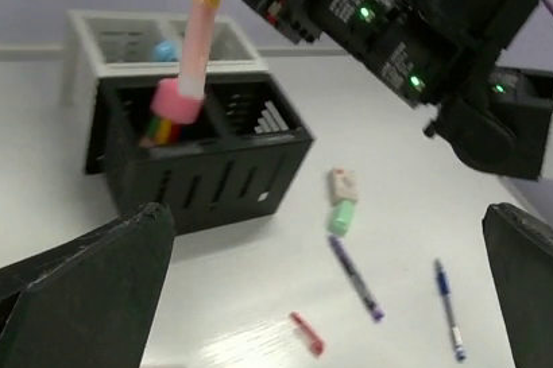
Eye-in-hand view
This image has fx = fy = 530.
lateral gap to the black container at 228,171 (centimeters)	11 to the left
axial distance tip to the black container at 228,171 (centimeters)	23
